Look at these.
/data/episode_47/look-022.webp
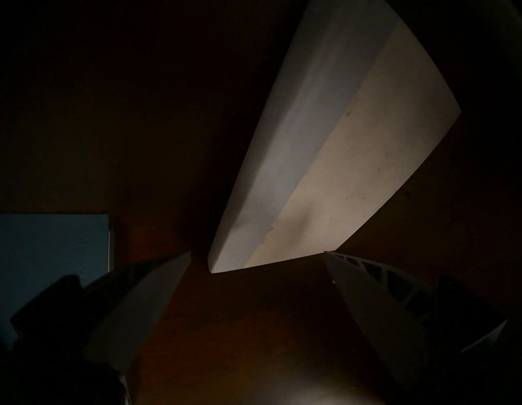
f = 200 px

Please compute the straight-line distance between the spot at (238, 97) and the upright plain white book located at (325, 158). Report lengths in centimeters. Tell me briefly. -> The distance is about 6.7 cm.
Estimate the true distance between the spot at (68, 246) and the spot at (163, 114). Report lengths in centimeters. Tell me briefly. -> Close to 12.9 cm.
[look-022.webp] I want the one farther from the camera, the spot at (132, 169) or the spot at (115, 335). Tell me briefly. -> the spot at (132, 169)
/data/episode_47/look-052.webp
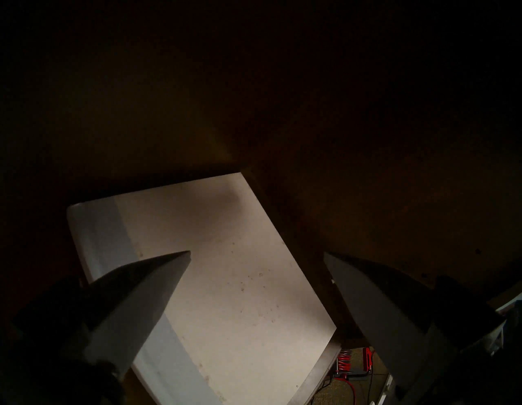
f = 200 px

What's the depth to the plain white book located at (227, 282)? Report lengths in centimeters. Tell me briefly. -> The depth is 18.0 cm.
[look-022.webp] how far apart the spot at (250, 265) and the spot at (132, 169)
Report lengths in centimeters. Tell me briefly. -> It comes to 15.0 cm.
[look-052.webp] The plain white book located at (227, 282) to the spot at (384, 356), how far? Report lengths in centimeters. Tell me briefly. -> Roughly 14.3 cm in a straight line.
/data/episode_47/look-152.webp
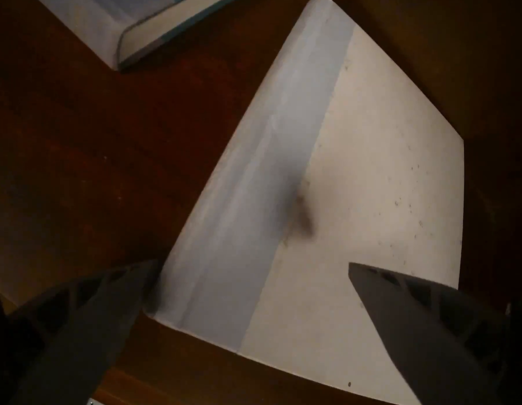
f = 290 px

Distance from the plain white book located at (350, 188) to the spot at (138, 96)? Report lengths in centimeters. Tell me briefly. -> Estimated: 11.9 cm.
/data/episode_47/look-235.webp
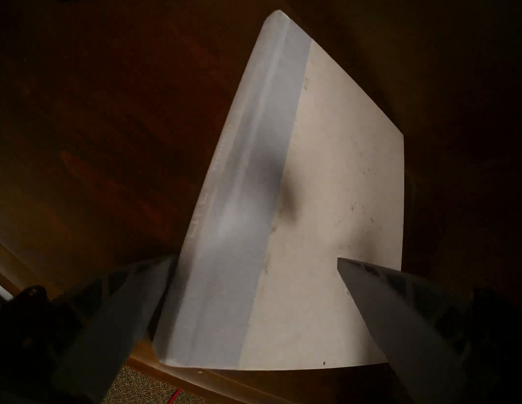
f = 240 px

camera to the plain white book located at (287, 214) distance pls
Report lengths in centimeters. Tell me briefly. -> Depth: 13.1 cm.
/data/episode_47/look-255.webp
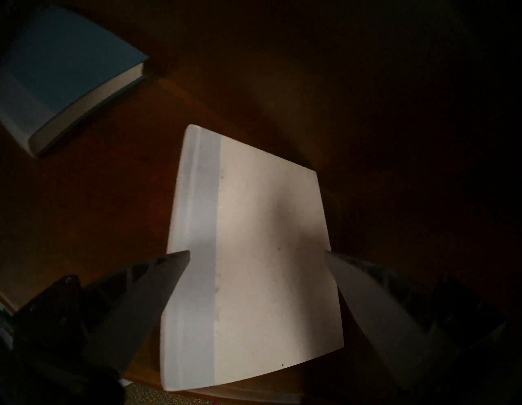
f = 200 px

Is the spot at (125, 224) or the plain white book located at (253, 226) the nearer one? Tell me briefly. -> The spot at (125, 224), I think.
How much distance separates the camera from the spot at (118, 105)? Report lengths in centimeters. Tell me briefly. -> 19.2 cm.
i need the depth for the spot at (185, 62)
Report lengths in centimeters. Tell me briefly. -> The camera is 22.0 cm from the spot at (185, 62).
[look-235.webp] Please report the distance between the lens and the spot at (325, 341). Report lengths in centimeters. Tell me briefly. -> Its depth is about 13.4 cm.
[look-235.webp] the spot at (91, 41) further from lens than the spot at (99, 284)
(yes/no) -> Yes
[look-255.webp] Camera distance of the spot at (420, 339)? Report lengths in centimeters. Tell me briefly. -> Estimated at 4.6 cm.
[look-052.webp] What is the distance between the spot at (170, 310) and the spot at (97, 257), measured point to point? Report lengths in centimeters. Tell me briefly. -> 6.7 cm or so.
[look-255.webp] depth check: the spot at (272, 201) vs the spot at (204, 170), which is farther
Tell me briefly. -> The spot at (272, 201), it's more distant.
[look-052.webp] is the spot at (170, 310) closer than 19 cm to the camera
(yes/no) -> Yes
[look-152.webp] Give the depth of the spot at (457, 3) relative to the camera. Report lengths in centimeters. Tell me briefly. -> Looks like 17.2 cm.
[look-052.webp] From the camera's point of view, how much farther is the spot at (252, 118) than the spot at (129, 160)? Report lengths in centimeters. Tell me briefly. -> That's about 4.8 cm.
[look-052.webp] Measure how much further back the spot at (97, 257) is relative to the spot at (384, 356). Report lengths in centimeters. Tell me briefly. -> About 6.8 cm further away.
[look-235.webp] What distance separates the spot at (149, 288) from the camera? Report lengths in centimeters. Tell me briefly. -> Around 8.6 cm.
